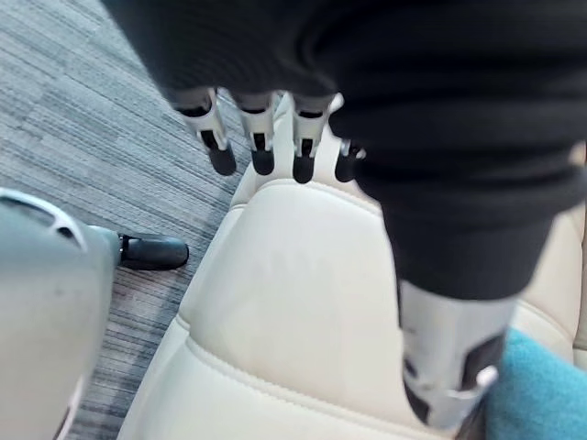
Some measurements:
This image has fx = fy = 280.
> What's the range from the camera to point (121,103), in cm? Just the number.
53.8
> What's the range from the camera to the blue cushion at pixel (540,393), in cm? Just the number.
26.4
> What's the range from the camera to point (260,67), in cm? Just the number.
6.4
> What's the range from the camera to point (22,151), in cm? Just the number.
47.5
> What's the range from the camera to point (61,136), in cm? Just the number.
49.9
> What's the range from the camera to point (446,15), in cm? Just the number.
3.7
